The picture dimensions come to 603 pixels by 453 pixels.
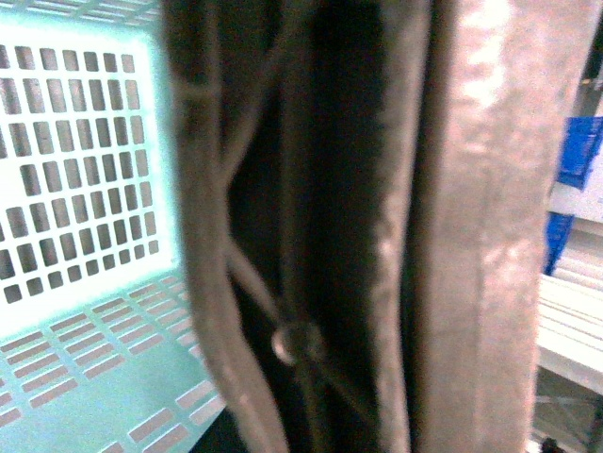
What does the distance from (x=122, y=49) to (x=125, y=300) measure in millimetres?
193

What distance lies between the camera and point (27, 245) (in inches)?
10.12

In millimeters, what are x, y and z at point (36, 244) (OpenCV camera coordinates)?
(-185, 9, 261)

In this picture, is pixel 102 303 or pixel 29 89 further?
pixel 102 303

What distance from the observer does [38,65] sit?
0.777ft

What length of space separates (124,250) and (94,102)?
11.6 centimetres

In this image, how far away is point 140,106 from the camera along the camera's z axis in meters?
0.292

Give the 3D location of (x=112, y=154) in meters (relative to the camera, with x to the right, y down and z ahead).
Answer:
(-0.144, -0.059, 0.287)

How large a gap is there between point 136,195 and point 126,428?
0.174 metres

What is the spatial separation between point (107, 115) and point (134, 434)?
21.7 cm

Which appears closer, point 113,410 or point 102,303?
point 113,410

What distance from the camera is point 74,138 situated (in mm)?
265

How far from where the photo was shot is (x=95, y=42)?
0.256 metres

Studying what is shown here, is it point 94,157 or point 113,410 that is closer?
point 113,410

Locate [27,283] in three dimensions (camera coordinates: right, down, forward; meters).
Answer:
(-0.191, 0.036, 0.261)

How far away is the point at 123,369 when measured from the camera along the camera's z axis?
248mm

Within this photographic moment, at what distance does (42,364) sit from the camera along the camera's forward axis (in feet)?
0.796

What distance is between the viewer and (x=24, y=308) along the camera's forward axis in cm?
26.2

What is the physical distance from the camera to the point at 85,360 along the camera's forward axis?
25.0 centimetres

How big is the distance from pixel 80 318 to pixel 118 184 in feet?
0.349

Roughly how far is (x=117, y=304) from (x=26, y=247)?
0.078m
